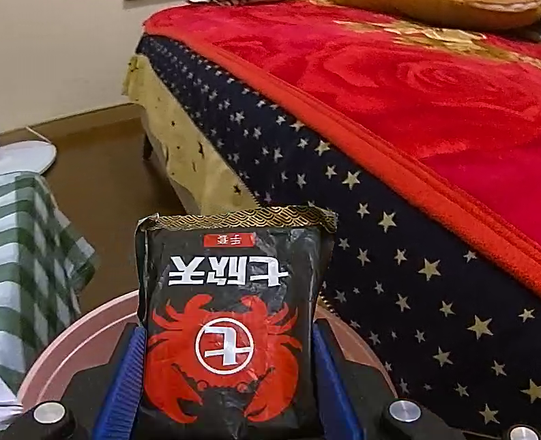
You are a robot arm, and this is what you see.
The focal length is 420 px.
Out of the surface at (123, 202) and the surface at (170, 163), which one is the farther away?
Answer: surface at (123, 202)
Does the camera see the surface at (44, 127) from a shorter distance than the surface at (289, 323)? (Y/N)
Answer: N
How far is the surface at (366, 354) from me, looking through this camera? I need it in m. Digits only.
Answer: 0.266
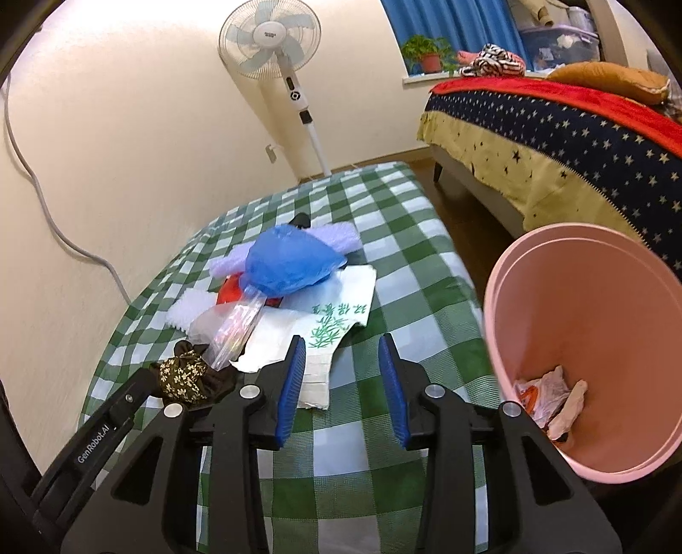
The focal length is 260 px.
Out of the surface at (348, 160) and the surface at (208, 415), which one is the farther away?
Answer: surface at (348, 160)
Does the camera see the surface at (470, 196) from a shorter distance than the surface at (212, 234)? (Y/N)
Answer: N
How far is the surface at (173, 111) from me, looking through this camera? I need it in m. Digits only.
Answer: 0.482
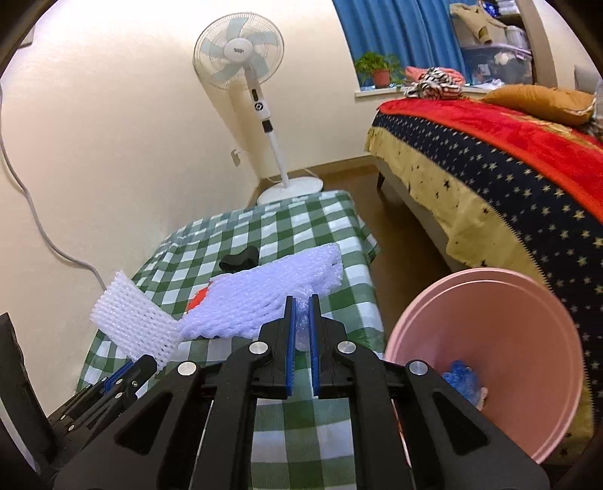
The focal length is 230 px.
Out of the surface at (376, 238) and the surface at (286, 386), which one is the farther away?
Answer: surface at (376, 238)
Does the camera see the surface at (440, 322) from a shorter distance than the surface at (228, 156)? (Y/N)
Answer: Y
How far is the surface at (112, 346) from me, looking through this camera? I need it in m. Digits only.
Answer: 0.258
